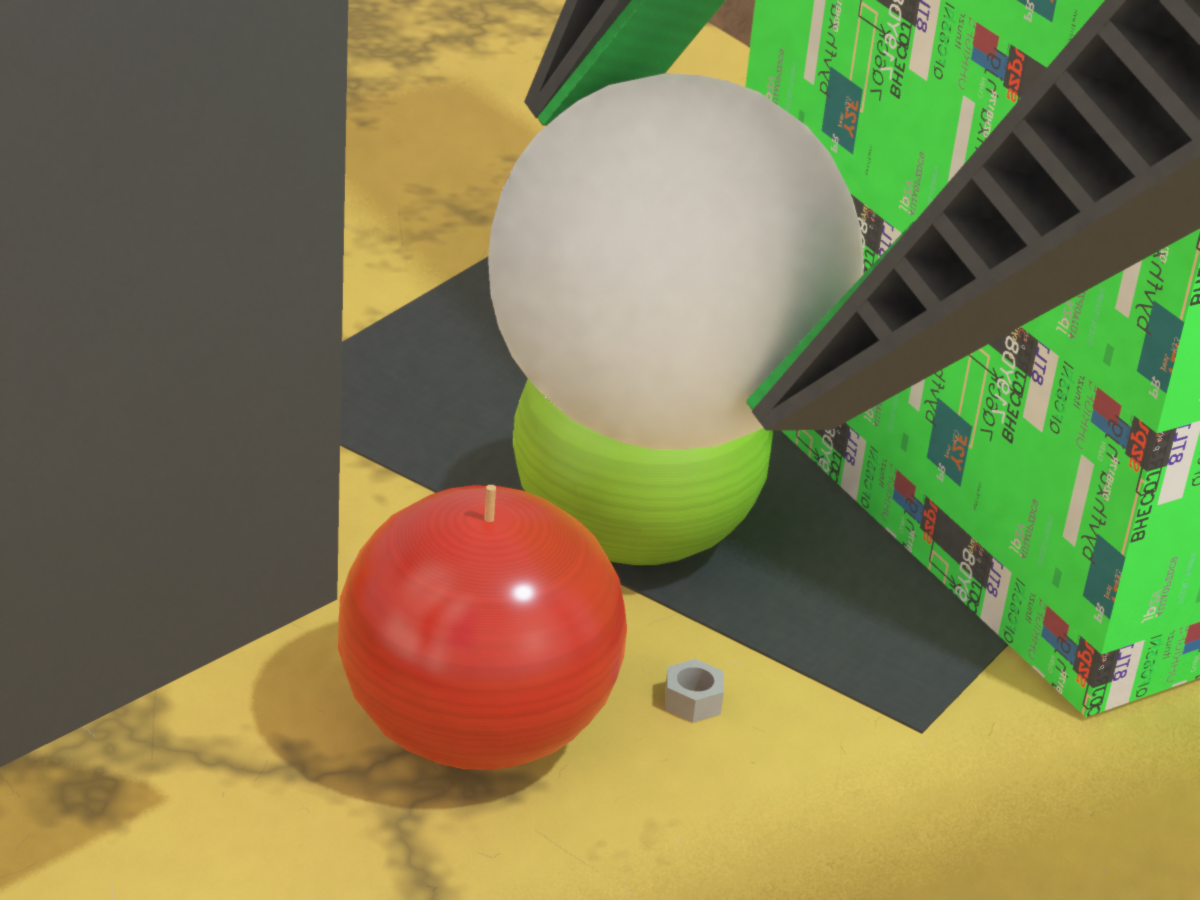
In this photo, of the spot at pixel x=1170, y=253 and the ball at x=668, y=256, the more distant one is the spot at pixel x=1170, y=253.
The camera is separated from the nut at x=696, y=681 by 679 mm.
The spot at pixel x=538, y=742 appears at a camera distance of 618 mm.
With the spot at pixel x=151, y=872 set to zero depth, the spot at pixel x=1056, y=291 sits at -290 mm.
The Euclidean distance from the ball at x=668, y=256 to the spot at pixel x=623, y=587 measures 406 mm.
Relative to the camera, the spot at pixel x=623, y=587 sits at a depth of 719 mm.
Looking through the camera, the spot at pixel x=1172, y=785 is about 662 mm away.
